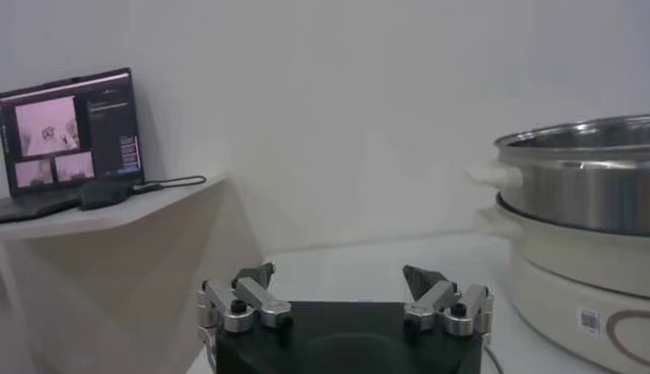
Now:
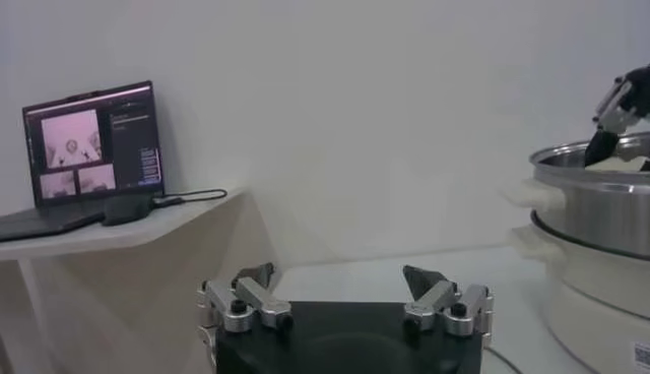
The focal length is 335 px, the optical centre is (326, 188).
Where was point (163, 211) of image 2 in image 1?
[141, 197]
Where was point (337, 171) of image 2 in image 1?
[317, 158]
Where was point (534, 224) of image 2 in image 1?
[498, 204]
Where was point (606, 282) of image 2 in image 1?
[559, 254]
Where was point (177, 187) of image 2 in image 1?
[156, 174]
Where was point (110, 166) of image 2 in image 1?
[88, 153]
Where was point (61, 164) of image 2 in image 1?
[37, 151]
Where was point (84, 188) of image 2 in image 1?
[62, 176]
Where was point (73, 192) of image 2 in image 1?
[50, 180]
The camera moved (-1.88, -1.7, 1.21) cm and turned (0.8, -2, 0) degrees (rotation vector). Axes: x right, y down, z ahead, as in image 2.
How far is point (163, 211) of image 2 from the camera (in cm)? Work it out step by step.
Same point in image 1: (141, 197)
Lens distortion: small
With the camera's turn undone = (141, 197) rotated by (-0.8, 2, 0) degrees = (156, 201)
Disparity in y = 201 - 211 = -10 px
Pixels from centre = 201 - 188 = 13 px
Depth = (focal length * move down - pixels from centre * move ahead) / disparity = (335 * (-1.7) - 13 * 1.21) / (-10) = (-569.5 - 15.73) / (-10) = -585.23 / (-10) = 58.5 cm
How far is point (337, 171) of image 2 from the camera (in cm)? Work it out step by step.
Same point in image 1: (317, 158)
Lens distortion: small
With the camera's turn undone = (317, 158) rotated by (-0.8, 2, 0) degrees = (329, 163)
Disparity in x = 329 - 337 = -8 px, too small to triangulate
Estimated depth ~ 71.8 cm
